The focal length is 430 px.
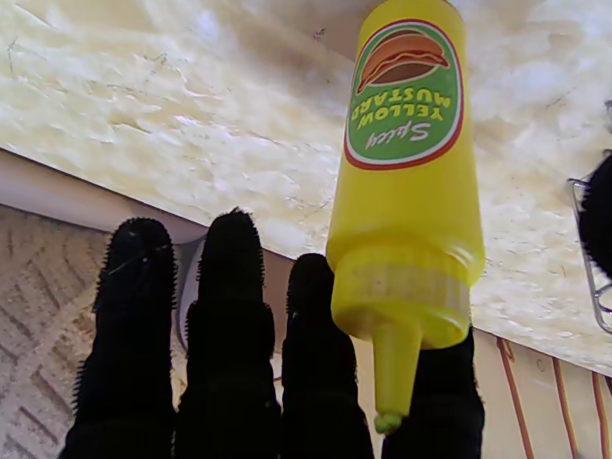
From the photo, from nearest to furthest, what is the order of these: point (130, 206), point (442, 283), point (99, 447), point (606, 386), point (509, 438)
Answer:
1. point (99, 447)
2. point (442, 283)
3. point (130, 206)
4. point (509, 438)
5. point (606, 386)

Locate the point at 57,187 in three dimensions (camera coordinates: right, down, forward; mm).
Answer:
(-183, -32, 327)

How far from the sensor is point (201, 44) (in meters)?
0.21

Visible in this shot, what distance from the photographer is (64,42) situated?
225 mm

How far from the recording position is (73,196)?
328mm

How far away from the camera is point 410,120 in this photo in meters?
0.13

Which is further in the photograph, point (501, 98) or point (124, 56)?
point (124, 56)

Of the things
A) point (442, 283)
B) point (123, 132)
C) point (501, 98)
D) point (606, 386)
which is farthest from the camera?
point (606, 386)

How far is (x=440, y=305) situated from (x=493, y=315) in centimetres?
38.2

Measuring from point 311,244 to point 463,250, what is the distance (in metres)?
0.26

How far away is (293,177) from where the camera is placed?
291 millimetres

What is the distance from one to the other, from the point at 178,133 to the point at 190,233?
0.352ft

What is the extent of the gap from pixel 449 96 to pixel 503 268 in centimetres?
25.7

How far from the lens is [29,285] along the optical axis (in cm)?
27.8

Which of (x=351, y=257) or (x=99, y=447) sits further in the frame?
(x=351, y=257)

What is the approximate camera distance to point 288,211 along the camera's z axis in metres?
0.33

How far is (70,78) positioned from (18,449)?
203mm

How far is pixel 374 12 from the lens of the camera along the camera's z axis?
17.0 centimetres

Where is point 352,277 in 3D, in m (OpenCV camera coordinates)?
(0.012, 0.012, 0.106)

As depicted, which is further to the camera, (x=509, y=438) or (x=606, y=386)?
(x=606, y=386)

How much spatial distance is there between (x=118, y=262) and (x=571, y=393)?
58.4cm

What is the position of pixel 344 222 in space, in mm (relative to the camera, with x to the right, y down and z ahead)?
(11, -2, 116)

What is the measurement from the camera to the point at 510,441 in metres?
0.43
